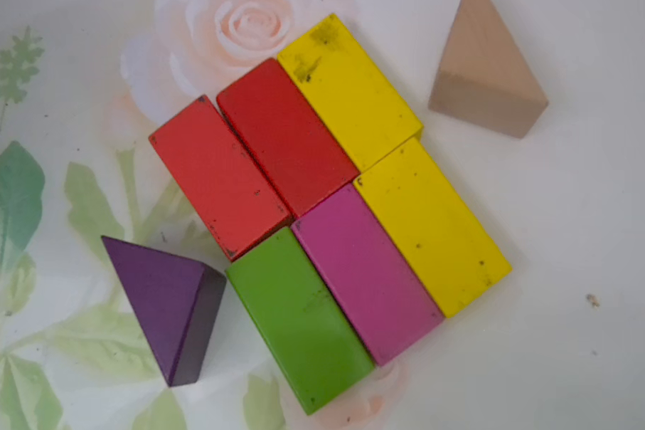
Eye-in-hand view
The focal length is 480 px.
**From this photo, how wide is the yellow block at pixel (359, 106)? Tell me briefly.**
The span of the yellow block at pixel (359, 106) from edge to edge is 2.9 cm.

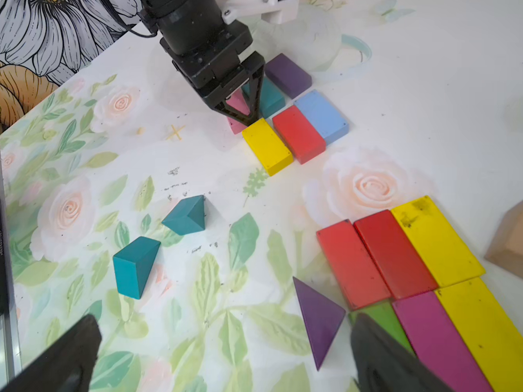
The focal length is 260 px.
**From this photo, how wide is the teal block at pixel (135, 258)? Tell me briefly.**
The span of the teal block at pixel (135, 258) from edge to edge is 3.9 cm.

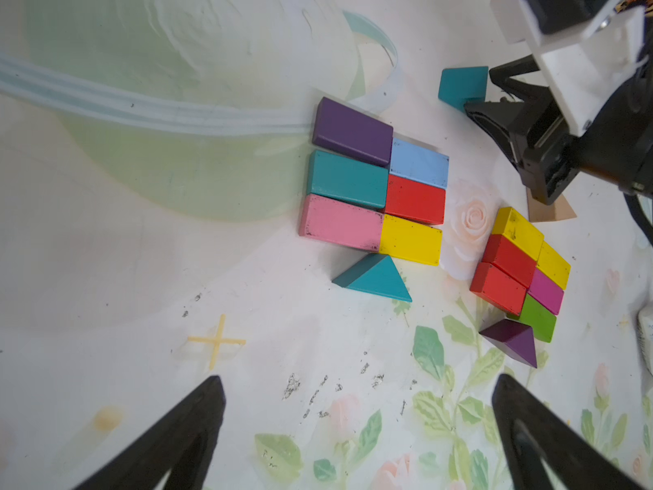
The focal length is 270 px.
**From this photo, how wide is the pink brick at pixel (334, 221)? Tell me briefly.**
The span of the pink brick at pixel (334, 221) from edge to edge is 2.8 cm.

